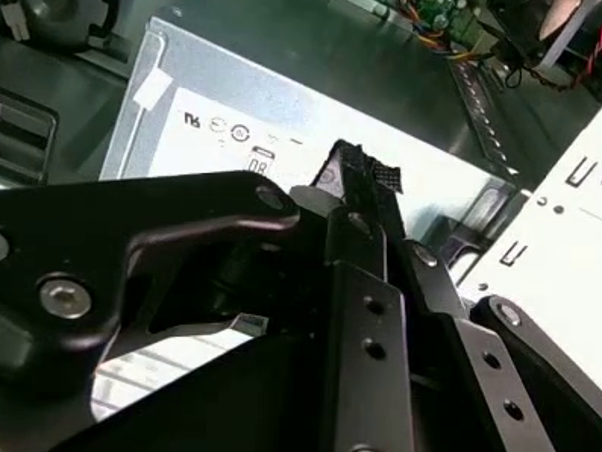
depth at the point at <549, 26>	21.3 centimeters
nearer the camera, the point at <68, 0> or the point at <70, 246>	the point at <70, 246>
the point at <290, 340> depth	9.1 centimeters
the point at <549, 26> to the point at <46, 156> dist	19.1 centimeters
